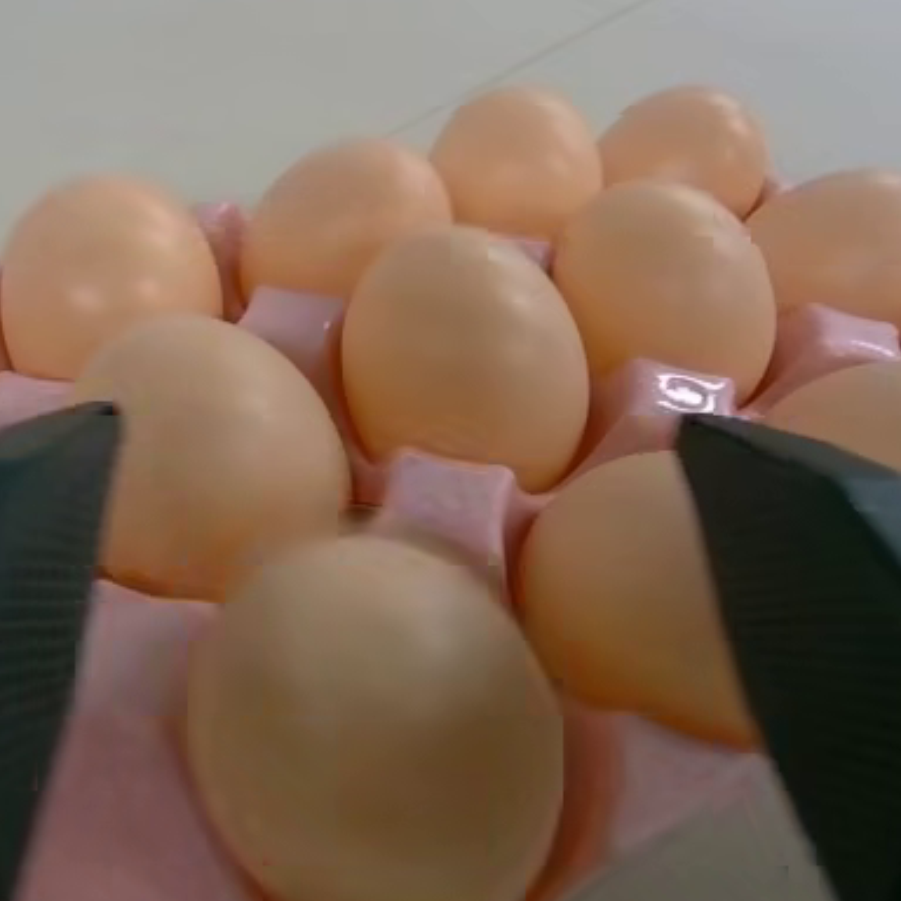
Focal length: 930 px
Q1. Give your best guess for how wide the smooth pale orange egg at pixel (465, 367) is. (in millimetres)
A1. 38 mm

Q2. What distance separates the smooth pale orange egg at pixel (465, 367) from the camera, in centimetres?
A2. 13.0 cm

